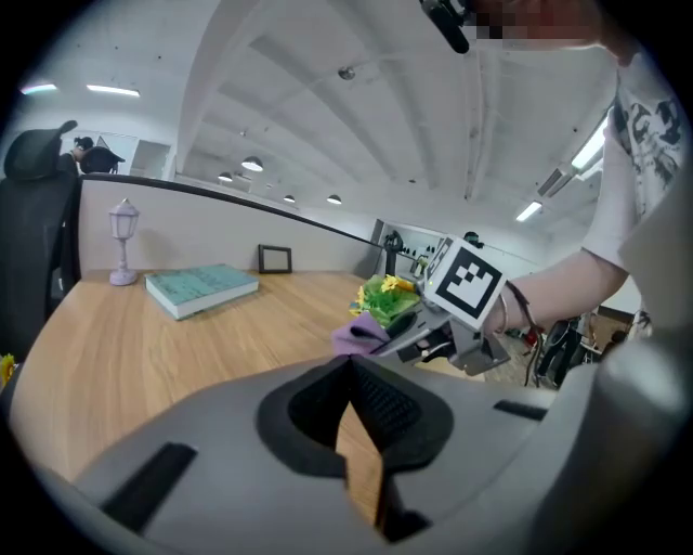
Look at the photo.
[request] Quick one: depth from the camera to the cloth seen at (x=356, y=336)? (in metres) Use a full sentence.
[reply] The camera sees the cloth seen at (x=356, y=336) at a depth of 0.21 m.
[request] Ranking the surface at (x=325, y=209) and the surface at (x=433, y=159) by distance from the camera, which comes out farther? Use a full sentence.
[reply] Of the surface at (x=325, y=209) and the surface at (x=433, y=159), the one sitting further away is the surface at (x=325, y=209).
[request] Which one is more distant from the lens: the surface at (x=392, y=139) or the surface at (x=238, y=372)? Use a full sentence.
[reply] Looking at the surface at (x=392, y=139) and the surface at (x=238, y=372), the one further back is the surface at (x=392, y=139).
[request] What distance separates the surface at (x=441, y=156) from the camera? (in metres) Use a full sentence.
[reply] The camera sees the surface at (x=441, y=156) at a depth of 3.02 m.
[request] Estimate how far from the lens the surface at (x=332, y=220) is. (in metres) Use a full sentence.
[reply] The distance from the camera to the surface at (x=332, y=220) is 6.28 m.
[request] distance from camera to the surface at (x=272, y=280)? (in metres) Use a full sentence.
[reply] Along the camera's viewing axis, the surface at (x=272, y=280) is 0.55 m out.
